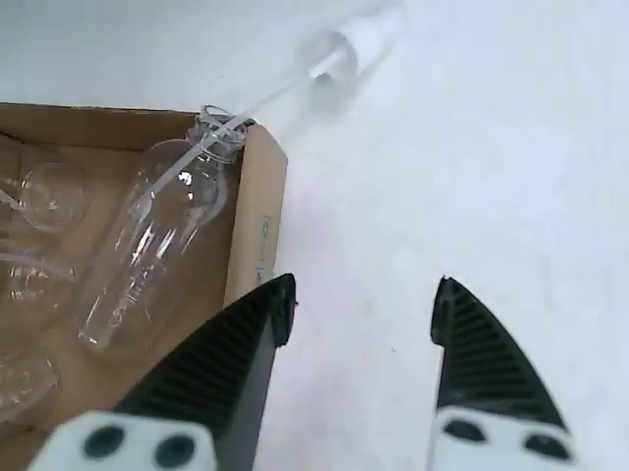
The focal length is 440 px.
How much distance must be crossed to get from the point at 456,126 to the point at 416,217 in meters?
0.052

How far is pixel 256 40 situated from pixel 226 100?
1.58 inches

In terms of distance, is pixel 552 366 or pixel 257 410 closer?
pixel 257 410

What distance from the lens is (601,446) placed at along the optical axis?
19.1cm

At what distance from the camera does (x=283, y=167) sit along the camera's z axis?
22.8cm

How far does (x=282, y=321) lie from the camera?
0.126 metres

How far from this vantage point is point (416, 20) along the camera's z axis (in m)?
0.239

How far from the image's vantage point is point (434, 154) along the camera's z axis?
0.747ft

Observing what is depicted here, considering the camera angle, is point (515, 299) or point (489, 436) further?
point (515, 299)

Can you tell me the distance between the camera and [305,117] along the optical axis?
0.790 feet

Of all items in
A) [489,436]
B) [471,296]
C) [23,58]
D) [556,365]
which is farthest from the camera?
[23,58]

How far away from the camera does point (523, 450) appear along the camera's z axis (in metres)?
0.073

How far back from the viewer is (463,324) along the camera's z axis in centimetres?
11.0

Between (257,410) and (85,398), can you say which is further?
(85,398)

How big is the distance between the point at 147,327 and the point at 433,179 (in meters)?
0.170

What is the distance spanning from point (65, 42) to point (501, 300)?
0.957 feet

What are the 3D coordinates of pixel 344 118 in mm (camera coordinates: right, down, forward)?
(11, -64, 239)

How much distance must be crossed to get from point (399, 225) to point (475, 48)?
10.1 centimetres

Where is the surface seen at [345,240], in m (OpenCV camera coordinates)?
(0.011, 0.003, 0.228)

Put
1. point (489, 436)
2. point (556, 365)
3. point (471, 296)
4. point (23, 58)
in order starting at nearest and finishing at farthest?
point (489, 436) → point (471, 296) → point (556, 365) → point (23, 58)

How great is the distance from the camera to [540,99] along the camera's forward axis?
22.2 centimetres

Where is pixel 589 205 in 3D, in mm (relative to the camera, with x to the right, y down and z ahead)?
(124, -14, 208)

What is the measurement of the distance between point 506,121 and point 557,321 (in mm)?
100
